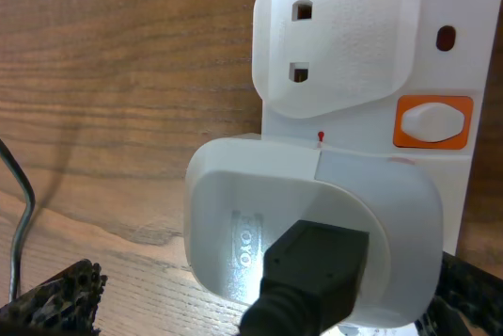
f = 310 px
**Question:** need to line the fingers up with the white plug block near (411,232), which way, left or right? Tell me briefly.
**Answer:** Right, that's it.

